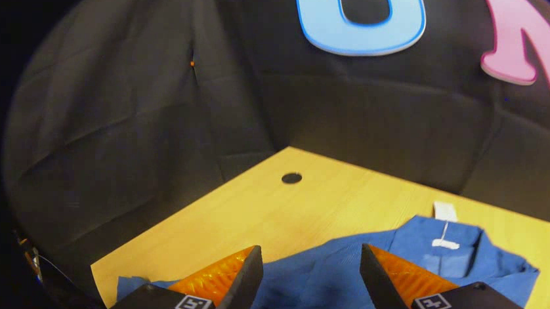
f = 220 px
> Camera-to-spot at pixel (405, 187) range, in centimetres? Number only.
42.1
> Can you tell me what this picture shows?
A gripper with orange and black fingers is held over a piece of blue clothing on a wooden table, with black sheeting and parts of colorful letter-like shapes behind it.
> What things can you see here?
There is blue fabric with a white tag, a light wooden table with a dark round hole, a black backdrop, parts of a blue and a pink shape, and two orange and black gripper fingers.
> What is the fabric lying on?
A light wooden tabletop
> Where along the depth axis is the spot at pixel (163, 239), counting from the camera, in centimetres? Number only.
37.6
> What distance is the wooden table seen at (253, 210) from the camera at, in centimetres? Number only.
43.6
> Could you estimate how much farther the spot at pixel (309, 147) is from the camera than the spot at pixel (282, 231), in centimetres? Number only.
26.3
